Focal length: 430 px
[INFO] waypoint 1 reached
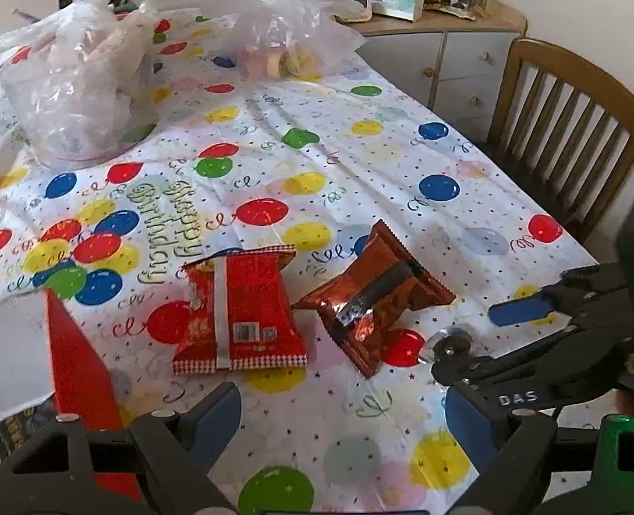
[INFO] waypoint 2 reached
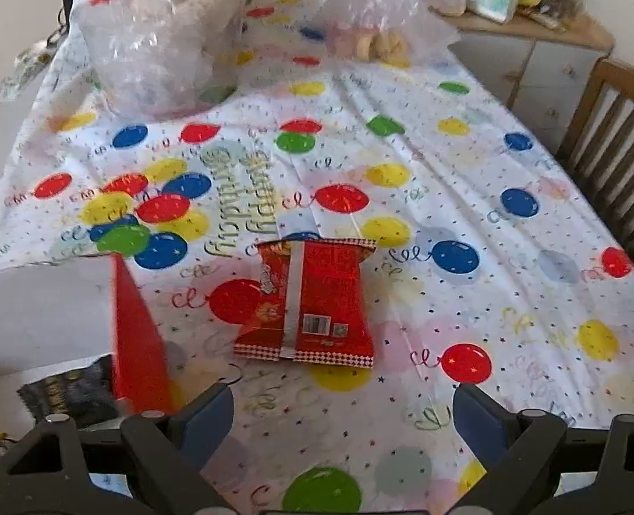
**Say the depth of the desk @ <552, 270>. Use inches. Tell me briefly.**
Depth: 15.1 inches.

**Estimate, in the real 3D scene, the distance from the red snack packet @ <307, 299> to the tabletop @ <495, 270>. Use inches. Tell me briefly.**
About 7.2 inches apart.

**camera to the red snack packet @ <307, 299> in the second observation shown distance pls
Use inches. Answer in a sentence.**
It's about 12.6 inches away.

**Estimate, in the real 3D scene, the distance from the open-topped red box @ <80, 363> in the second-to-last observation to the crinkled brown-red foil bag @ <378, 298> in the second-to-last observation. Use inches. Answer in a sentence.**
The distance is about 8.3 inches.

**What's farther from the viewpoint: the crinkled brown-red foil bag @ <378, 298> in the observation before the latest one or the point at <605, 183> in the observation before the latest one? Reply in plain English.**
Farther: the point at <605, 183> in the observation before the latest one

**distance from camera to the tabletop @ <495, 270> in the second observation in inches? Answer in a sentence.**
That's 15.0 inches.

